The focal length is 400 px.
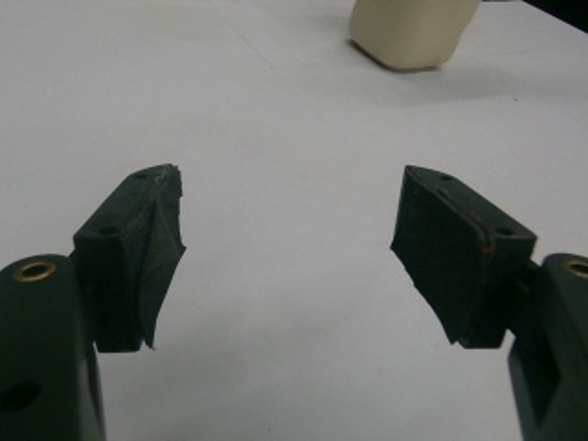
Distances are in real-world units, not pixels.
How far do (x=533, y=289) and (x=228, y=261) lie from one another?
12.0cm

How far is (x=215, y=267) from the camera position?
0.169 meters

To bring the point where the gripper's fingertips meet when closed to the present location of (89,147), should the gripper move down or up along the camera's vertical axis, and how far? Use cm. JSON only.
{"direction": "up", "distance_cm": 3.4}

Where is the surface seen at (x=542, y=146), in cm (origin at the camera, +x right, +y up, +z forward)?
(19.0, 5.7, 31.6)

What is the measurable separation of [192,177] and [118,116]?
6.7cm

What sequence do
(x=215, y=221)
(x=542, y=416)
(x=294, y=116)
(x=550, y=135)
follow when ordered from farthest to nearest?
(x=550, y=135) → (x=294, y=116) → (x=215, y=221) → (x=542, y=416)

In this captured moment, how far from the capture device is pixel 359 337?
0.161 metres

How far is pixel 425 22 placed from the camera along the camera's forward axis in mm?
322

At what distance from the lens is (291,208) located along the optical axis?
0.205 m

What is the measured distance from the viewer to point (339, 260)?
18.8 cm

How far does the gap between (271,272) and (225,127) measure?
0.361 ft

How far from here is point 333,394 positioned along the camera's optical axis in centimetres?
14.2

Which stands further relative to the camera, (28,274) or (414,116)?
(414,116)

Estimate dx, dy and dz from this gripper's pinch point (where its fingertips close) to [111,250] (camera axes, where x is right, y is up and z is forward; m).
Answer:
(-0.032, -0.010, -0.036)

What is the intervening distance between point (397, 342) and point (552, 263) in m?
0.096

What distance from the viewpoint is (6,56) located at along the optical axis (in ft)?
0.813

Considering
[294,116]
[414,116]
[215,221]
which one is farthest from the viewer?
[414,116]

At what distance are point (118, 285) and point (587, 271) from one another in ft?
0.289

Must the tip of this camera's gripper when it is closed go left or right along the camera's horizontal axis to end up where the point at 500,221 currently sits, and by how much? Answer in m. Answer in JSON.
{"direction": "right", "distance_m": 0.044}

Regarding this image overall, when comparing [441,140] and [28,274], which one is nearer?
[28,274]

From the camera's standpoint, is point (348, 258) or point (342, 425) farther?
point (348, 258)

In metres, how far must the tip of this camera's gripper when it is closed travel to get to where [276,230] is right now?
0.085

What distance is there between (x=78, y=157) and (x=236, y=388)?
0.142m

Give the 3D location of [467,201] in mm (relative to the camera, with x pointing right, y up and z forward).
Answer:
(39, 4, 93)

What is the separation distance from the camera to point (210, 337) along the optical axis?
146mm

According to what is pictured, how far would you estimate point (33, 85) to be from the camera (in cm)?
23.1

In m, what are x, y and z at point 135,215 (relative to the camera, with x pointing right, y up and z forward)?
(-0.032, 0.001, 0.079)
